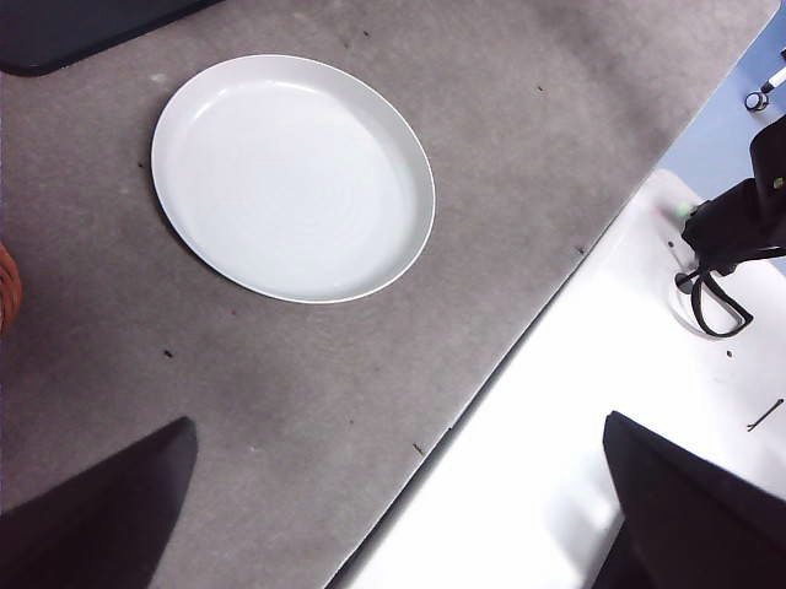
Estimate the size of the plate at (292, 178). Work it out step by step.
Real size ≈ 18.7 cm
Edge pixels: (162, 113), (424, 244)
Apparent size = √((424 - 162)² + (244 - 113)²) = 293 px
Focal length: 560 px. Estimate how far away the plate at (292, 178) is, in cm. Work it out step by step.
Distance = focal length · real size / apparent size = 560 · 18.7 / 293 = 35.7 cm
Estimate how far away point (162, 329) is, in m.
0.320
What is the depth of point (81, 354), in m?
0.300
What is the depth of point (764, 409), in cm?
46.8
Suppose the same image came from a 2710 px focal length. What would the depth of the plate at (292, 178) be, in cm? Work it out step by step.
Distance = focal length · real size / apparent size = 2710 · 18.7 / 293 = 173.0 cm
